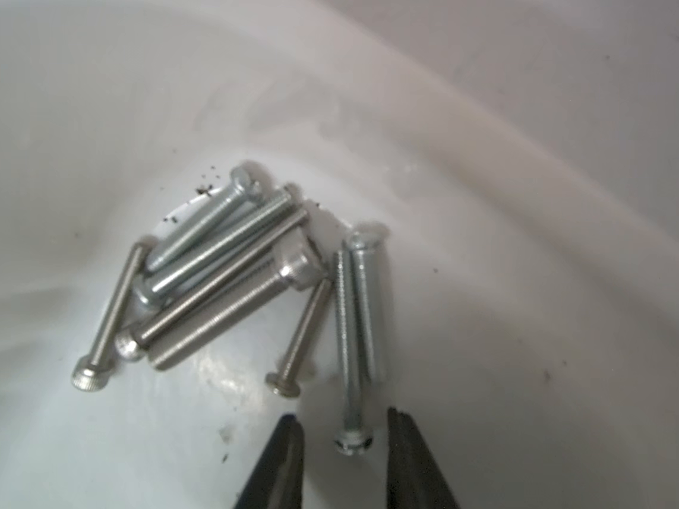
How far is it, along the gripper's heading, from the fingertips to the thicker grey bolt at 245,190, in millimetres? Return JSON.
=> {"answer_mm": 26}
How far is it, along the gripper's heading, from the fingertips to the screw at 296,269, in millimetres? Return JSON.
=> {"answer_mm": 18}
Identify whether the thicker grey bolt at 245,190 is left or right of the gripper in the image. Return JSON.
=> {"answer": "left"}
